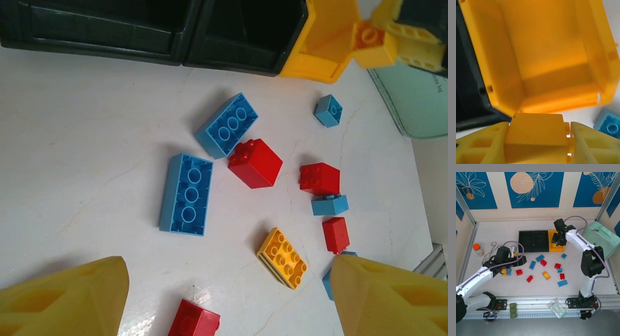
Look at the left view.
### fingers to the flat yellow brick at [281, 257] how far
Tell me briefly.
20.0 centimeters.

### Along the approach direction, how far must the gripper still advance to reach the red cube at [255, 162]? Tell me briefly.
About 16.7 centimeters, forward only.

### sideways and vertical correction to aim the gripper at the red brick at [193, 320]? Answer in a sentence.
It needs 2.6 centimeters left and 12.3 centimeters down.

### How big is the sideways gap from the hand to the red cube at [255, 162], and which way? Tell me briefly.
2.6 centimeters right.

